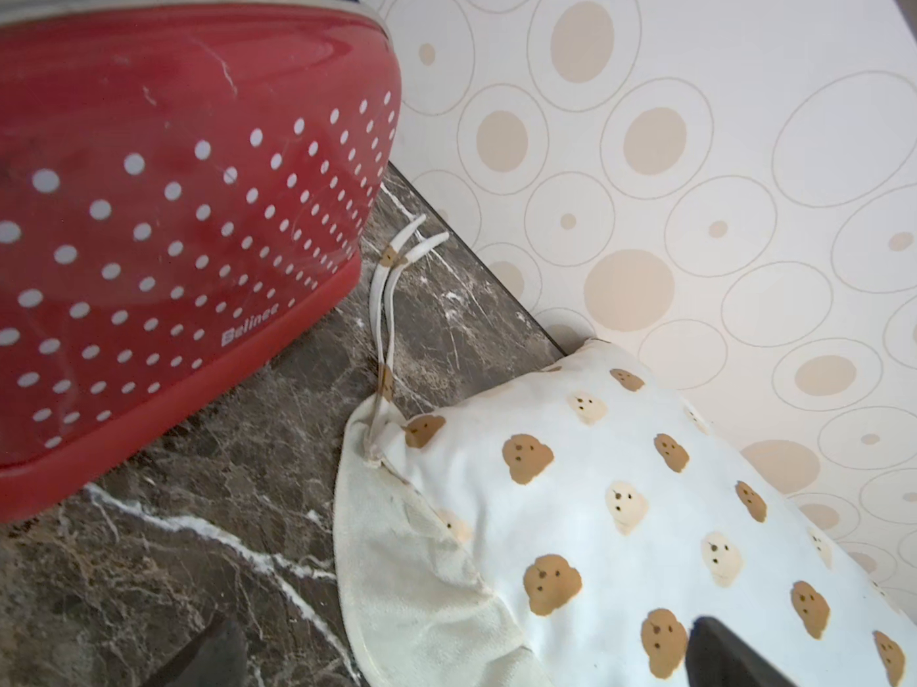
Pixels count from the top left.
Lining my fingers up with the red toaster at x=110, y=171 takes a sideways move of 10.6 centimetres left.
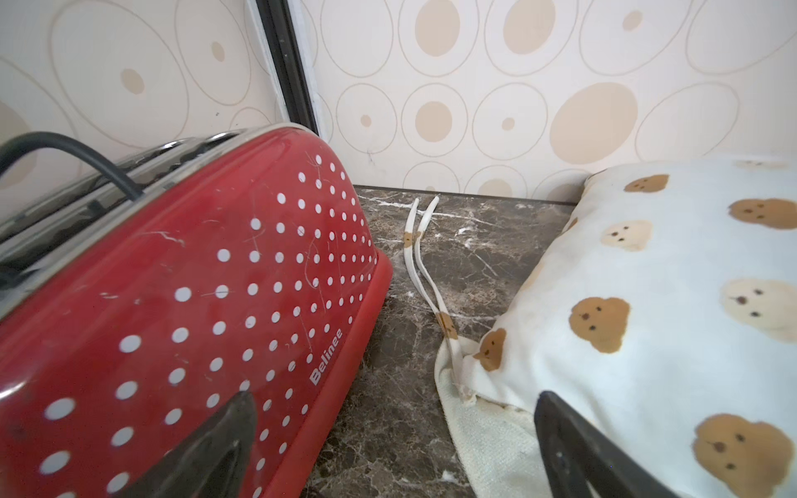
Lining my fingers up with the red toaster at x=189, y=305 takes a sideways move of 9.4 centimetres left.
